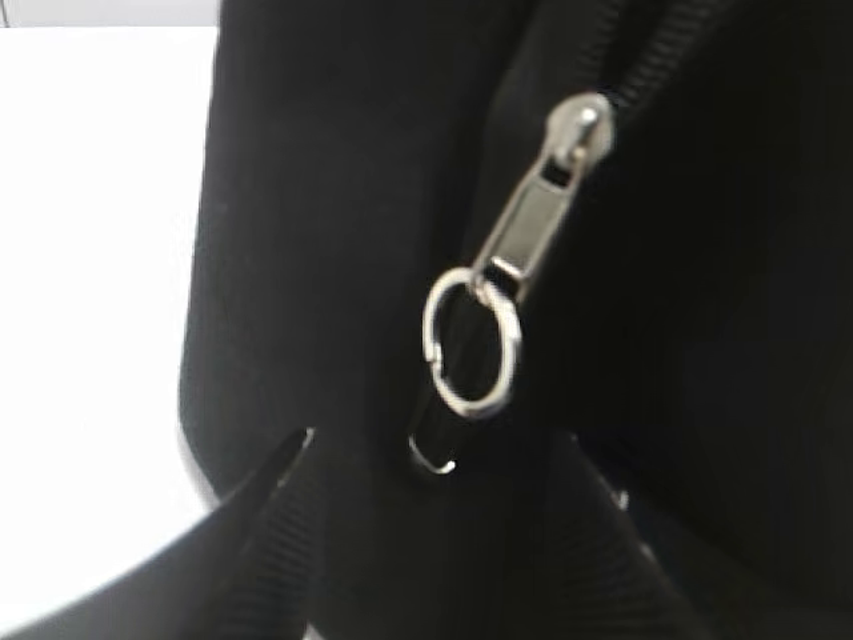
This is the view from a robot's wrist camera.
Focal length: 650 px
To land the fingertips on the bag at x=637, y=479, translate the gripper 2.9 centimetres right, 1.3 centimetres up and 1.8 centimetres back.
